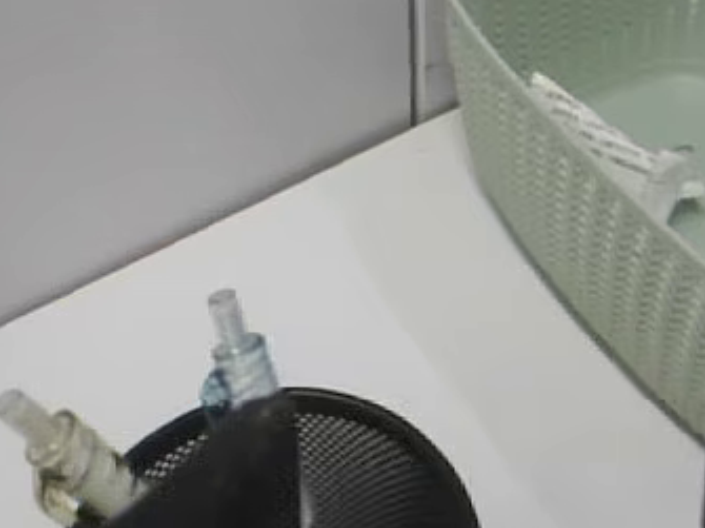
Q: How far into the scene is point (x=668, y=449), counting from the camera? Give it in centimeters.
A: Estimated at 32.0 centimeters.
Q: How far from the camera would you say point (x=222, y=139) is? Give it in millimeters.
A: That's 369 millimeters.
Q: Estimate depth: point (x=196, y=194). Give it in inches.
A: 14.9 inches from the camera.
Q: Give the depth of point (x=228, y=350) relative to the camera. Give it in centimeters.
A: Depth: 21.5 centimeters.
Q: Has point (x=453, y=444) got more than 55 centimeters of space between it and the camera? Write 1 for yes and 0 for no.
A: 0
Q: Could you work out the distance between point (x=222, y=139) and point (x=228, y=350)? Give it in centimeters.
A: They're about 16.7 centimeters apart.
